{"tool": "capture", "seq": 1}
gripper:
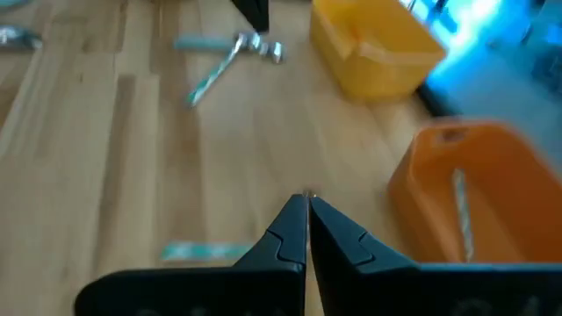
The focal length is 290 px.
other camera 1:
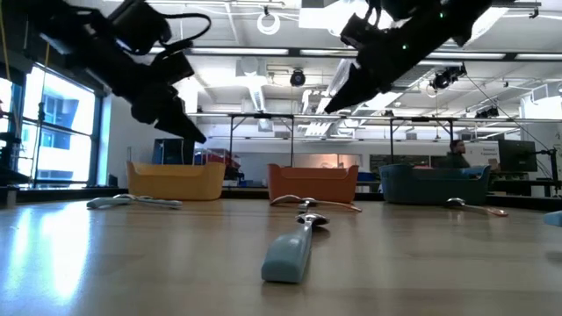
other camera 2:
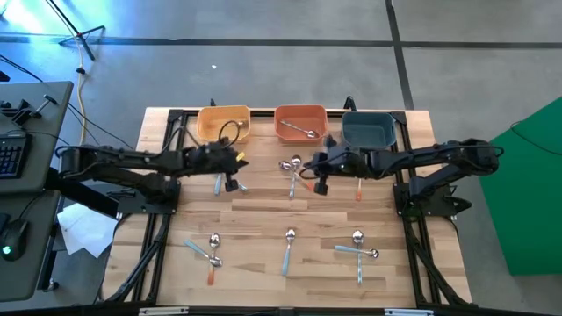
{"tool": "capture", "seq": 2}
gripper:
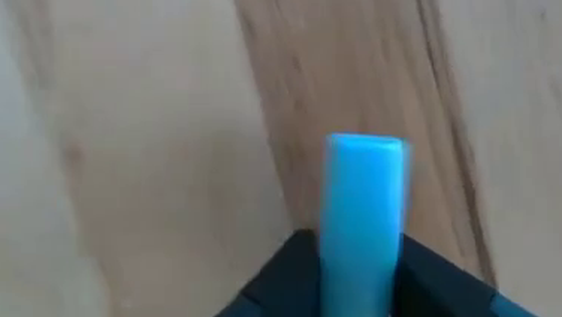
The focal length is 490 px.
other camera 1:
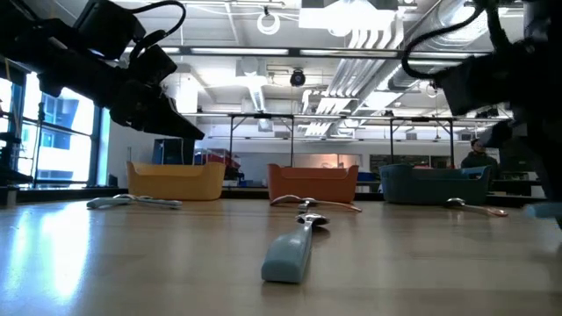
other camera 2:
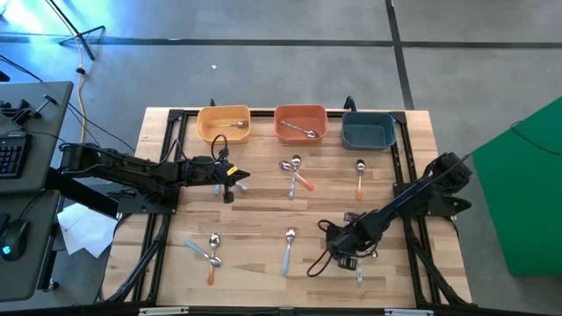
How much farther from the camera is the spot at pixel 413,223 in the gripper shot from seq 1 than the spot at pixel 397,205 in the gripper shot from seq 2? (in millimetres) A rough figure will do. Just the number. 186
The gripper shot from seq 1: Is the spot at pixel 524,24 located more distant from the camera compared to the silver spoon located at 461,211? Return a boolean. True
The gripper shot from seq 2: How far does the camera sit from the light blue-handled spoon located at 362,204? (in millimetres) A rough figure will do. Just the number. 84
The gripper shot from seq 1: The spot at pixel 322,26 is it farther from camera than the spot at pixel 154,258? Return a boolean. True
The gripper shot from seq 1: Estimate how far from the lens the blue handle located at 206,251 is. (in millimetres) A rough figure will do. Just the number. 235
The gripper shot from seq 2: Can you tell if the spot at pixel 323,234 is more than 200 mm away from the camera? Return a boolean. False
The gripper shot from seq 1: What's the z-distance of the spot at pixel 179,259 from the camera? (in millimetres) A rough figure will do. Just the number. 227
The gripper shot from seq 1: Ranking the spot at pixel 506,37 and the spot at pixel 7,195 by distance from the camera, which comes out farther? spot at pixel 506,37
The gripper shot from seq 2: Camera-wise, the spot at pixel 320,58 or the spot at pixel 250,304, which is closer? spot at pixel 250,304
